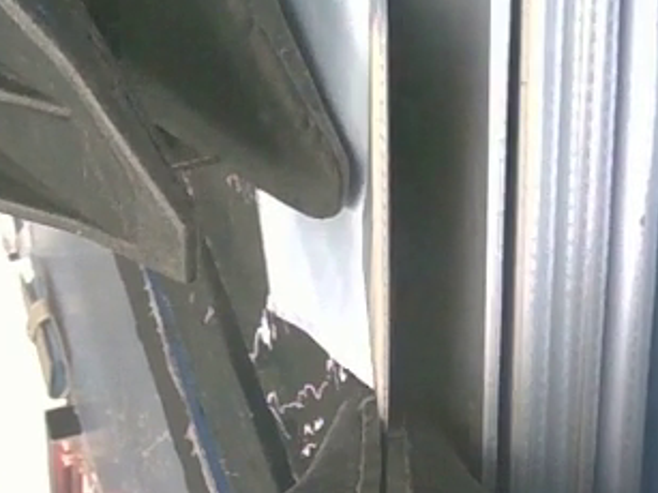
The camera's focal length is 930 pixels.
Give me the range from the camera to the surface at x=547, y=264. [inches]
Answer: That's 4.4 inches.
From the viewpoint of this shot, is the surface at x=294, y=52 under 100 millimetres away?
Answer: No
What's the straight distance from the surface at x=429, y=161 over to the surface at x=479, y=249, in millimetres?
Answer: Roughly 14 millimetres.
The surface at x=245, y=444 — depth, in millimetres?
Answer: Estimated at 356 millimetres.
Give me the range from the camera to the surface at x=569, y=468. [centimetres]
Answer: 12.0 centimetres or so.
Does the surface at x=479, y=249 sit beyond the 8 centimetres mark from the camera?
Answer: Yes
